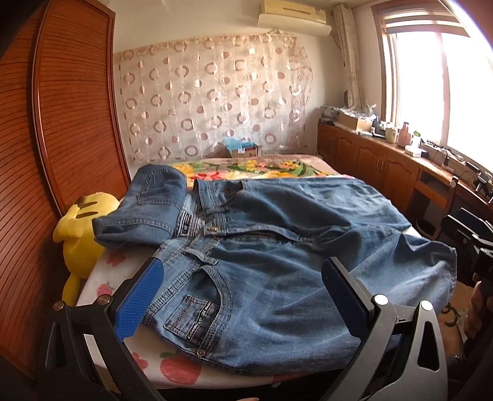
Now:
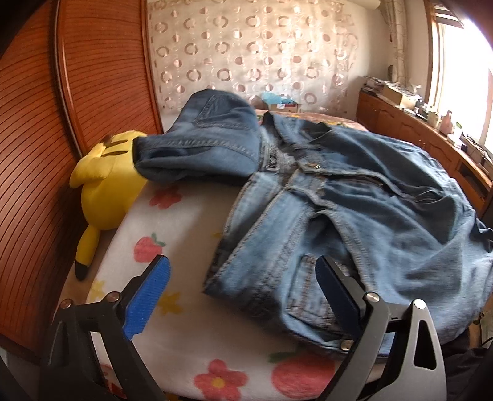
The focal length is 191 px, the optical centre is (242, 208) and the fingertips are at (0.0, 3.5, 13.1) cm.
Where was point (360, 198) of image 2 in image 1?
[241, 252]
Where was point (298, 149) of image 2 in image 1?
[209, 214]
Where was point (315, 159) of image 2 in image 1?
[218, 222]
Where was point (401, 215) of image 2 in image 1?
[283, 260]
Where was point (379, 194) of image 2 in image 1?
[269, 244]
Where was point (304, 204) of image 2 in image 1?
[192, 261]
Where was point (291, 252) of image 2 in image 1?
[174, 293]
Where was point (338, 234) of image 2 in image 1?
[213, 282]
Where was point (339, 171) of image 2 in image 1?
[235, 230]
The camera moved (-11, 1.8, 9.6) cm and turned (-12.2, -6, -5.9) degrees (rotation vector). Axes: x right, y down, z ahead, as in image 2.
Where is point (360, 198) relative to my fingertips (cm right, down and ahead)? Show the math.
Same point in image 1: (241, 252)
Lens distortion: too large to triangulate
Depth by eye ≈ 18.9 cm
Right of the camera ≈ 13.5 cm
Down from the camera ≈ -1.1 cm
From the fingertips = (right, down, depth) − fingertips = (13.5, -1.1, 18.9) − (0.0, 3.5, 13.1) = (13.5, -4.6, 5.8) cm
Between the fingers? no
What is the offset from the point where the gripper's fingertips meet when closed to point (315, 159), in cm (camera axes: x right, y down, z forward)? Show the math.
Same point in image 1: (218, 222)
Lens distortion: too large to triangulate
Depth by eye ≈ 25.4 cm
Right of the camera ≈ 10.5 cm
Down from the camera ≈ -7.0 cm
From the fingertips = (right, down, depth) − fingertips = (10.5, -7.0, 25.4) − (0.0, 3.5, 13.1) = (10.5, -10.5, 12.3) cm
Between the fingers? no
